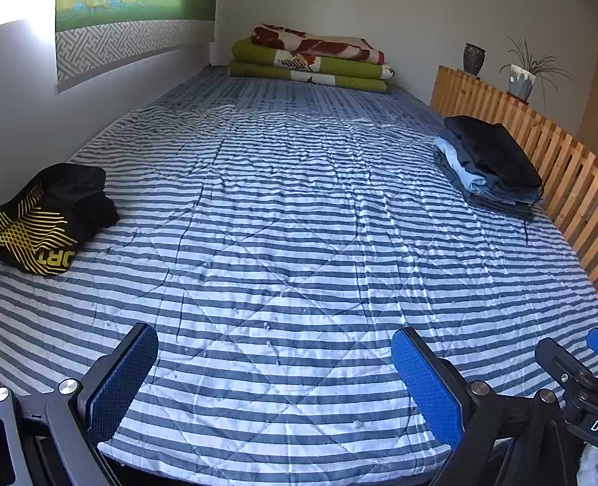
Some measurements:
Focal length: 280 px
Question: Depth to pixel column 369, row 10, please. Use millimetres.
Answer: 1389

Question: Guess how far pixel column 131, row 129 is from the lens. Use millimetres.
Answer: 694

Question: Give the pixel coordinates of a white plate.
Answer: no white plate in this image

Question: Which is further off, the striped quilt at column 274, row 215 or pixel column 147, row 28?
Answer: pixel column 147, row 28

